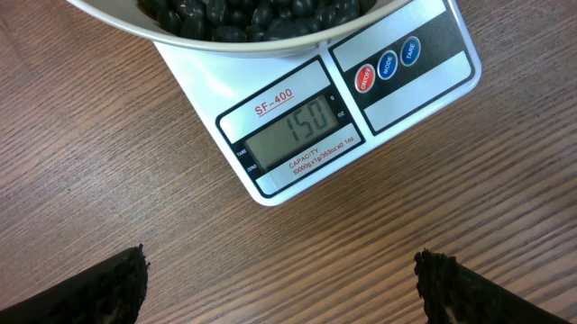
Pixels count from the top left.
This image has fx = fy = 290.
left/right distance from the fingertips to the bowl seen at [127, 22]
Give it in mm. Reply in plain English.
Best guess: 43 mm to the left.
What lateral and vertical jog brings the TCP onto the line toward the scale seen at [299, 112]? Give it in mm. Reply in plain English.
Move 6 mm to the right and 26 mm up.
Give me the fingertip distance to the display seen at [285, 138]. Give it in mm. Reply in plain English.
Something like 85 mm.
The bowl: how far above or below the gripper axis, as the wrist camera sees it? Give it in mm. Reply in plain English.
You need 72 mm up.
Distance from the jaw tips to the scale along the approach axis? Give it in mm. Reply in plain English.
88 mm.
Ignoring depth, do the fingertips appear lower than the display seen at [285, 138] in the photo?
Yes.
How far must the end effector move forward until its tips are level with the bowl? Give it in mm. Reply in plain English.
About 16 mm, forward only.
